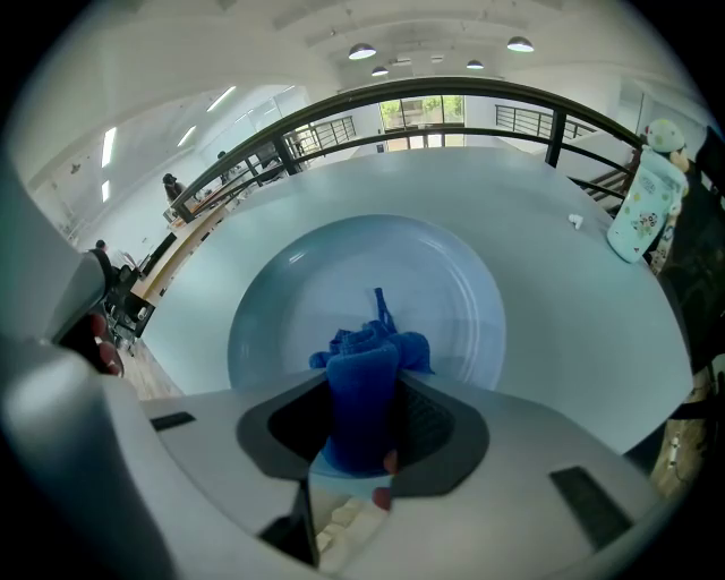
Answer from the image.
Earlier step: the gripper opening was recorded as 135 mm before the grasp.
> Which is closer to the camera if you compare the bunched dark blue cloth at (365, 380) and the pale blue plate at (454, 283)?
The bunched dark blue cloth
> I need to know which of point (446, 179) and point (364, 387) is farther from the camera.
Point (446, 179)
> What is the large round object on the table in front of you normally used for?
It is normally used for holding or serving food.
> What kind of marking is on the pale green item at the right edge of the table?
Small colourful printed designs
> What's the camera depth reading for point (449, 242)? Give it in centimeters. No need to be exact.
16 centimetres
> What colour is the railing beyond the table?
Black
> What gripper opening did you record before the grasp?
The recorded gripper opening was 135 mm.
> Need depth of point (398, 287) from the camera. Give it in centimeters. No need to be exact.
17 centimetres
